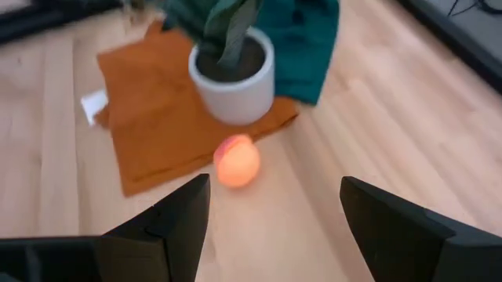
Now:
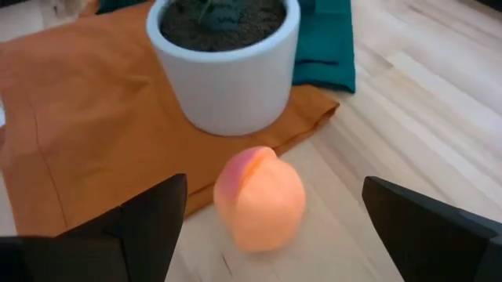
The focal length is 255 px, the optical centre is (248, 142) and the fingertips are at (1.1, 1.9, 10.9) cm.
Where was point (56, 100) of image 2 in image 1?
[136, 92]
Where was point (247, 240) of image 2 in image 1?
[224, 180]
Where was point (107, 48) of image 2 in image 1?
[165, 60]
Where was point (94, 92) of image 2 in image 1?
[156, 89]
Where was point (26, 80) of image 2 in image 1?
[120, 78]
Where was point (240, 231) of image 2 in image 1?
[221, 176]
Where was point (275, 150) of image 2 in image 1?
[254, 136]
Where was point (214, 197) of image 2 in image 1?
[213, 159]
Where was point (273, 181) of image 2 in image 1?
[240, 154]
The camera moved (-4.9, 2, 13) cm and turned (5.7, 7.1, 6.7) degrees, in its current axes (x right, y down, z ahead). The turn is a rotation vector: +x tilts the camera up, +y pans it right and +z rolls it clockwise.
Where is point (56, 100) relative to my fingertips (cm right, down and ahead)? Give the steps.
Match in image 1: (136, 92)
Lens distortion: small
Without the rotation = (136, 92) rotated by (-5.7, -7.1, -6.7) degrees = (94, 131)
Shift in x = 94 - 56 = 38 px
Pixels from centre = 94 - 248 = -154 px
Depth = (focal length * move right - pixels from centre * move ahead) / shift = (255 * (-4.9) - (-154) * 13) / 38 = (-1249.5 - (-2002)) / 38 = 752.5 / 38 = 19.8 cm
Right of the camera ≈ -15.2 cm
Down from the camera ≈ -3.3 cm
Offset = (right, down, depth) - fingertips = (-15.2, -3.3, 19.8) - (1.1, 1.9, 10.9) = (-16.3, -5.2, 8.9) cm
Would the fingertips close on that exact spot? no
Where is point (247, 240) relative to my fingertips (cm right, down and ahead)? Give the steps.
Match in image 1: (224, 180)
Lens distortion: small
Without the rotation = (224, 180) rotated by (-5.7, -7.1, -6.7) degrees = (197, 212)
Shift in x = 197 - 247 = -50 px
Pixels from centre = 197 - 248 = -51 px
Depth = (focal length * move right - pixels from centre * move ahead) / shift = (255 * (-4.9) - (-51) * 13) / (-50) = (-1249.5 - (-663)) / (-50) = -586.5 / (-50) = 11.7 cm
Right of the camera = (x - centre x) * depth / focal length = (247 - 248) * 11.7 / 255 = 0.0 cm
Down from the camera = (y - centre y) * depth / focal length = (240 - 142) * 11.7 / 255 = 4.5 cm
Offset = (right, down, depth) - fingertips = (0.0, 4.5, 11.7) - (1.1, 1.9, 10.9) = (-1.1, 2.6, 0.8) cm
Would the fingertips close on that exact spot? no
